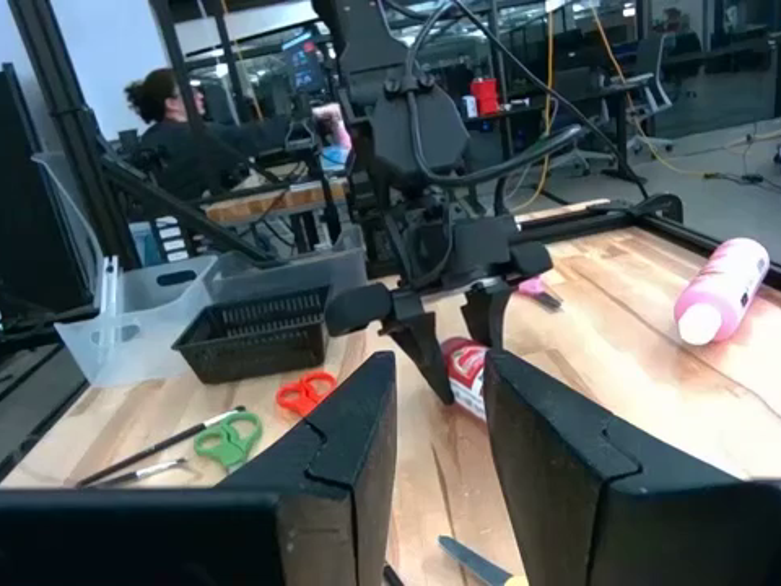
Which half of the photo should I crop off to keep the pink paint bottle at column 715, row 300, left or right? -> Left.
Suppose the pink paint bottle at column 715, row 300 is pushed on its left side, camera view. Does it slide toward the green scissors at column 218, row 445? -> No.
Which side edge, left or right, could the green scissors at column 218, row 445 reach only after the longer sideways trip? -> Right.
